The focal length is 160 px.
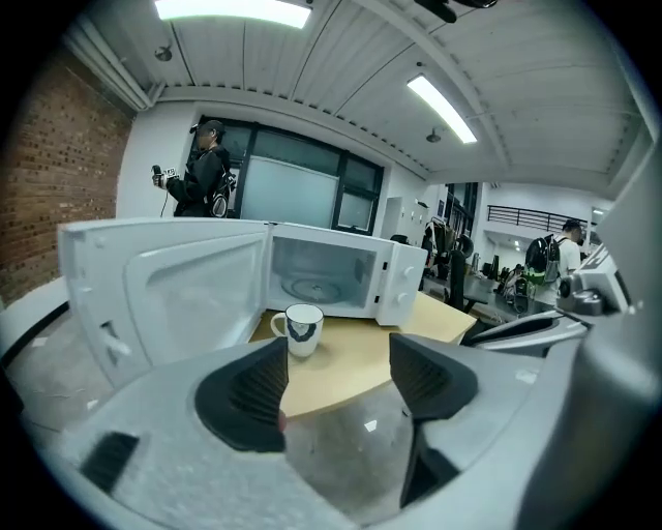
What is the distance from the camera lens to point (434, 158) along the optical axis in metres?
2.387

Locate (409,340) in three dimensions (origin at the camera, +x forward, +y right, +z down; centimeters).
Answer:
(7.1, 3.9, 3.9)

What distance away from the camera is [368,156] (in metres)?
2.603

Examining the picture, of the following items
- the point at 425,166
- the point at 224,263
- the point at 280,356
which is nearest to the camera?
the point at 280,356

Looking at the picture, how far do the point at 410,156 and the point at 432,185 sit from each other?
1.131 m

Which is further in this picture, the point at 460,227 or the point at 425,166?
the point at 460,227

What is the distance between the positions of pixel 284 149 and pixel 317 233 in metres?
2.668

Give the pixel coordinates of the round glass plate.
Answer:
(309,287)

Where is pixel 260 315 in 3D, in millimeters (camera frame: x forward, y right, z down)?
(359, -182, 128)

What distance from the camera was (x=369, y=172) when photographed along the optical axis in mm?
2833

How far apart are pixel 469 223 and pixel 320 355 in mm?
6427

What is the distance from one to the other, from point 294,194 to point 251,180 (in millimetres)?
713

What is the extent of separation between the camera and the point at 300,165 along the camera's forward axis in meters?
2.344

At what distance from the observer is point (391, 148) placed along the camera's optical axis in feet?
8.167

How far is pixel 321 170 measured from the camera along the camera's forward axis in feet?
8.195

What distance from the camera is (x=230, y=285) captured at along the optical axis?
22.1cm

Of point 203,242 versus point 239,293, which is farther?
point 239,293

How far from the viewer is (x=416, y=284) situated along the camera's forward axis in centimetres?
41.1
